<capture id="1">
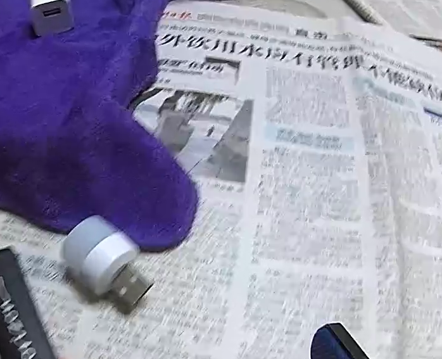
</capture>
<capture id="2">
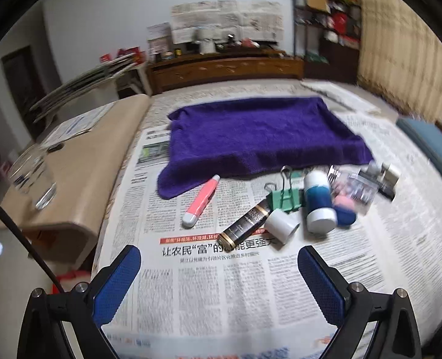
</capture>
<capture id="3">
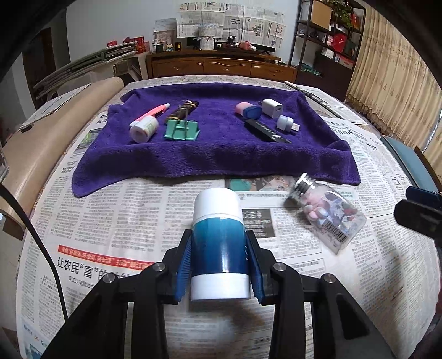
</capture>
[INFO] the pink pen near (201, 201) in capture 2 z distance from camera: 0.238 m
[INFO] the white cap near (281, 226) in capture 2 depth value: 0.187 m
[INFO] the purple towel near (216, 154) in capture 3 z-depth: 0.160 m
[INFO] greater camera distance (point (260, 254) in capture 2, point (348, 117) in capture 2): point (348, 117) in capture 2
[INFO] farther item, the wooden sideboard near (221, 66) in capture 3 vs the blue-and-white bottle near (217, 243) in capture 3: the wooden sideboard
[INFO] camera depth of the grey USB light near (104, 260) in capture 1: 0.129 m
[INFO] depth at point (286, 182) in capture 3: 0.180 m
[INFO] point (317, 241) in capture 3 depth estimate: 0.138 m
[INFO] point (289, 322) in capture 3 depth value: 0.044 m
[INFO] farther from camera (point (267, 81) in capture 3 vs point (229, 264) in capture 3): point (267, 81) in capture 3
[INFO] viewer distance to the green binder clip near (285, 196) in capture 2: 0.222 m
